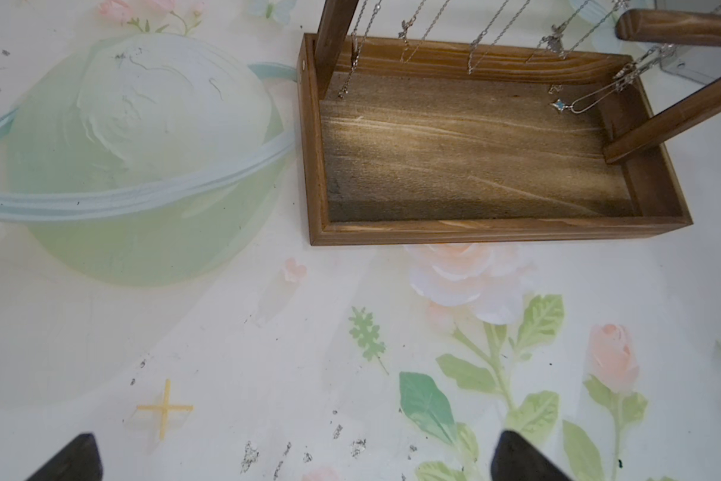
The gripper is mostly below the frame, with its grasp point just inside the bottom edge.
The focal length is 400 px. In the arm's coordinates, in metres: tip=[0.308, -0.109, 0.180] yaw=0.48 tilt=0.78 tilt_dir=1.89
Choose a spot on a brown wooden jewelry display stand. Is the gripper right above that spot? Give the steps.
Brown wooden jewelry display stand: at (443, 157)
Where the gripper would land: (260, 398)
Gap right in the image ~ 0.149 m
Gap up in the image ~ 0.174 m
Image right, in the arm's axes = (cos(yaw), sin(yaw)) = (cos(0.48), sin(0.48)) = (0.887, 0.462)
Image up, in the arm's axes = (-sin(yaw), cos(yaw)) = (-0.462, 0.887)
Move = gap right * image right + gap up * image up = 0.149 * (0.887, 0.462) + 0.174 * (-0.462, 0.887) = (0.052, 0.223) m
New position = tip + move = (0.308, -0.109) + (0.052, 0.223) = (0.360, 0.114) m
Length of the move = sqrt(0.052**2 + 0.223**2) = 0.229 m
Lined up (within 0.02 m)? 0.229 >= 0.02, so no
